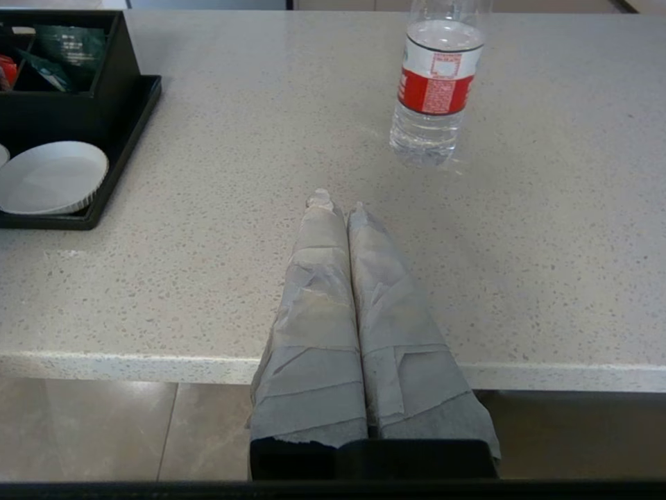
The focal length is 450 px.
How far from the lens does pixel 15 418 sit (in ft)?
3.418

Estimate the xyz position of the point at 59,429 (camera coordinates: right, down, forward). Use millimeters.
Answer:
(-667, 437, 1034)

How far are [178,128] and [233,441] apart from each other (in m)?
0.825

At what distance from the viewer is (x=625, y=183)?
1.477 feet

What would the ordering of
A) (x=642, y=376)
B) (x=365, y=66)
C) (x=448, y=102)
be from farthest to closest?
(x=365, y=66), (x=448, y=102), (x=642, y=376)

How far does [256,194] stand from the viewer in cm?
41.6

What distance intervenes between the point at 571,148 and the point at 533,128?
46 mm

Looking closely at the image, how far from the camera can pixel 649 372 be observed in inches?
12.78

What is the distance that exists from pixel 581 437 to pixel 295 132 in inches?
37.10

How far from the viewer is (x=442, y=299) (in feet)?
1.148

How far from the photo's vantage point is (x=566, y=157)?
0.473 m

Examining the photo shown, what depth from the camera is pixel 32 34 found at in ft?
1.466

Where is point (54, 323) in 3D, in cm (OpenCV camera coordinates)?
(-20.8, 5.5, 31.8)

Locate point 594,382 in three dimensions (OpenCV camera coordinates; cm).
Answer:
(18.8, 9.6, 33.0)

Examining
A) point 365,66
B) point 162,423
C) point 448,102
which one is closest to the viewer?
point 448,102

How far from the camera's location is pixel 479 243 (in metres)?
0.389

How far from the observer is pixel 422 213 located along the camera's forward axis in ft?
1.344

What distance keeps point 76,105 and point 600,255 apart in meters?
0.494

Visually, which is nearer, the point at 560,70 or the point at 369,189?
the point at 369,189

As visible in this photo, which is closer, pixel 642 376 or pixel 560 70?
pixel 642 376

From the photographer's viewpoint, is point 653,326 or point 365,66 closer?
point 653,326

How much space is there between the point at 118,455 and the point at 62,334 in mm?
871

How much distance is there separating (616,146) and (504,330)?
0.286 meters
